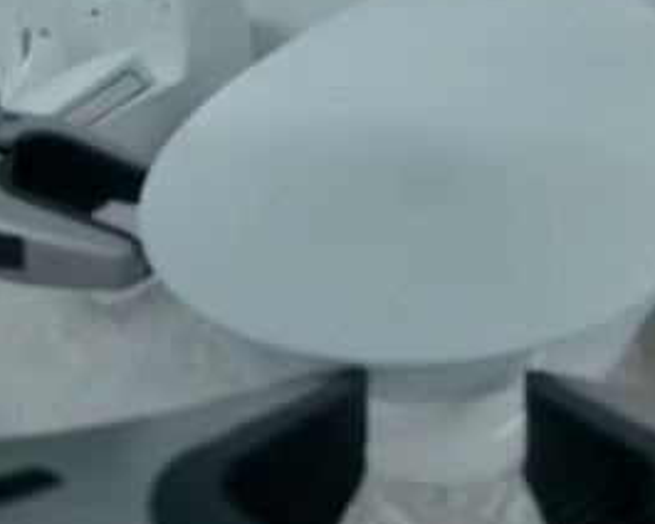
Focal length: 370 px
Looking through the camera, the point at (320,1) is about 81.4 cm away.
The point at (320,1) and the point at (206,391) sit about 91.2 cm from each other.
In the real scene, the point at (554,448) and the point at (102,265) are separated by 18.4 cm, point to point.
